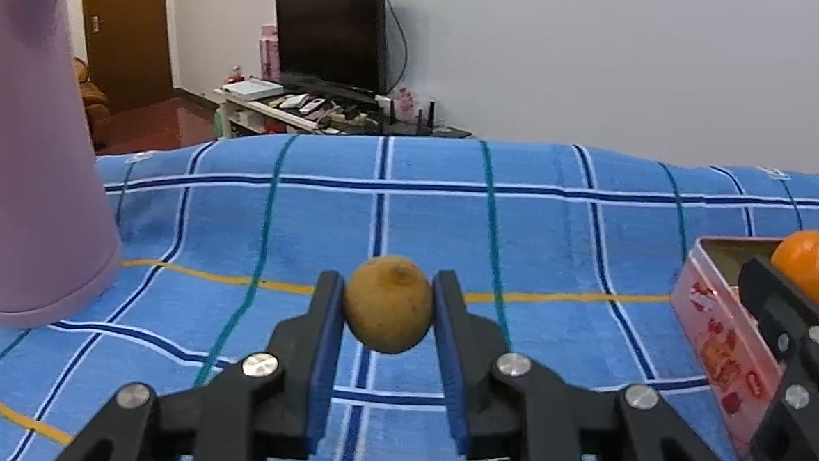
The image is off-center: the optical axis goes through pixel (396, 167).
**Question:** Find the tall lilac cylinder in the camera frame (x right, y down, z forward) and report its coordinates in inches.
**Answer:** (-8.8, 0.6, 7.6)

